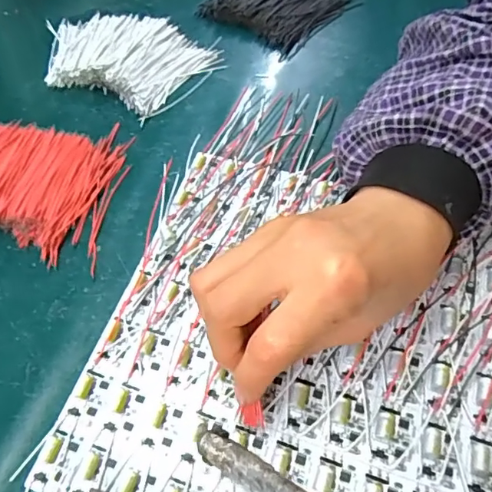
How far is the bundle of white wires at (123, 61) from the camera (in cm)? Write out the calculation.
Opposite edges: (48, 60), (225, 67)
True size ≈ 15.4 cm
Size in the image = √((225 − 48)² + (67 − 60)²) = 177 px
Focal length ≈ 490 px
Depth = focal length × true size ÷ size in the image = 490 × 15.4 ÷ 177 = 42.6 cm
